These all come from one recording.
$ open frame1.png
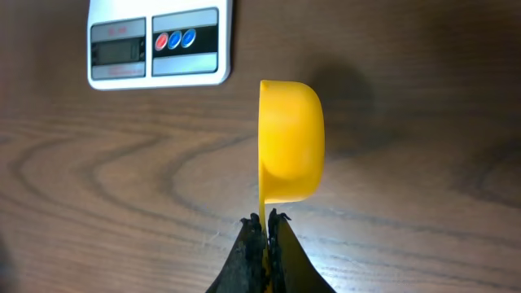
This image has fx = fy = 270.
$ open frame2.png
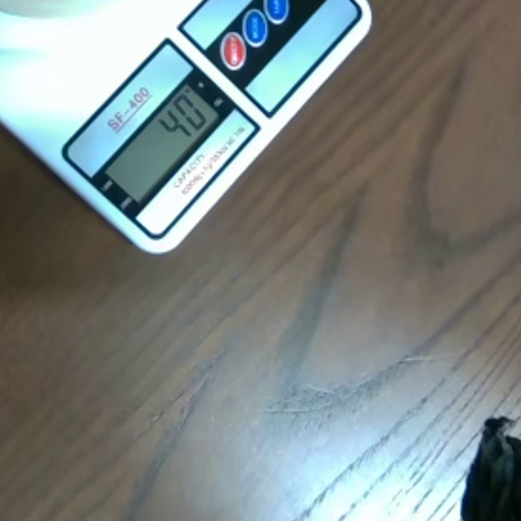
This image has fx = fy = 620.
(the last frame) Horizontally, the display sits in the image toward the left.
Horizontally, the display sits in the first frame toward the left.
